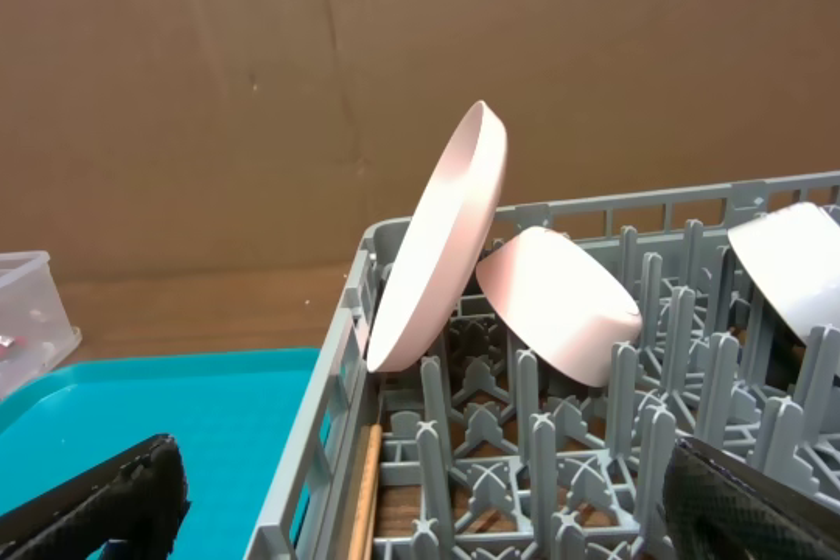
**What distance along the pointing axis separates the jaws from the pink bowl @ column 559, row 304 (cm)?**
Roughly 19.6 centimeters ahead of the tips.

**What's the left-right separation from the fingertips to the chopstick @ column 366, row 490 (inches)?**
It's 1.3 inches to the left.

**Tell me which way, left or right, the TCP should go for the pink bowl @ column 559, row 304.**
Easy: right.

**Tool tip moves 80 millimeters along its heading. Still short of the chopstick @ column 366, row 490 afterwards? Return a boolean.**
true

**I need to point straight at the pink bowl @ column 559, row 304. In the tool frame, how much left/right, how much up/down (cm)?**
Move 8.0 centimeters to the right and 6.8 centimeters down.

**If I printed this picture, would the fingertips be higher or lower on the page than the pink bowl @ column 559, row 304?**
In the picture, the fingertips appear lower than the pink bowl @ column 559, row 304.

